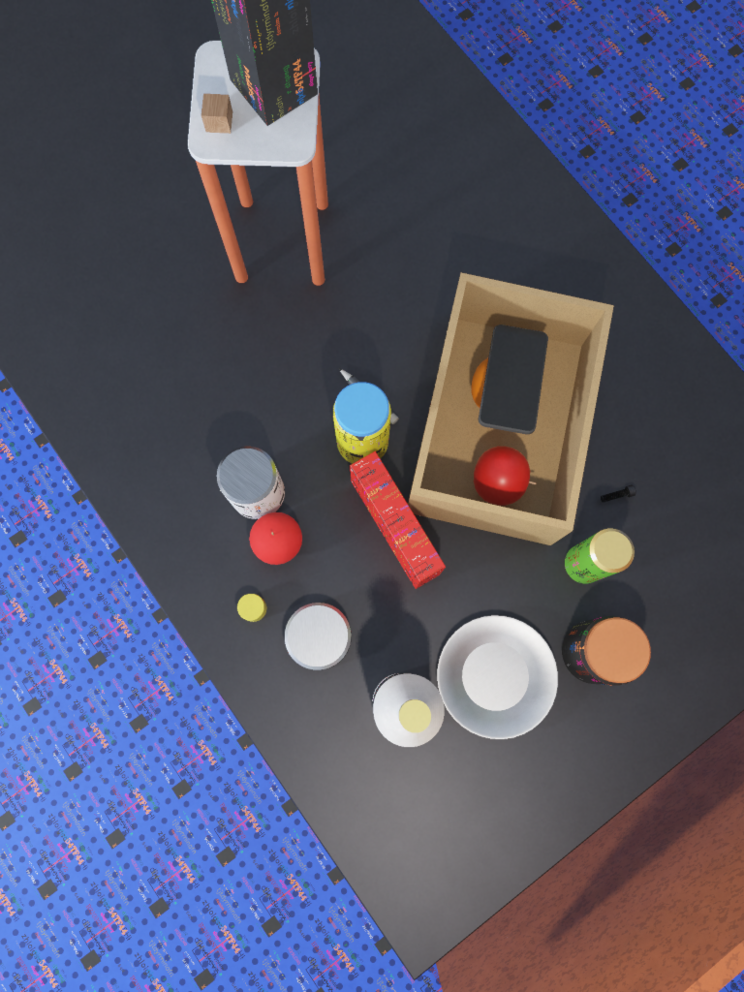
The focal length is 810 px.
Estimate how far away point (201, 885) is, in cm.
159.1
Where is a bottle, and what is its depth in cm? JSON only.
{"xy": [408, 710], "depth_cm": 75.9}
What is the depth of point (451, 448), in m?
1.12
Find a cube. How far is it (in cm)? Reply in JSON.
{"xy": [217, 113], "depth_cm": 86.1}
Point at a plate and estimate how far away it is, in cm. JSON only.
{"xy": [497, 677], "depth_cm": 105.6}
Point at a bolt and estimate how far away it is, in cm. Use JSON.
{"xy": [620, 493], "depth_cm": 110.0}
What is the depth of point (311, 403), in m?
1.14
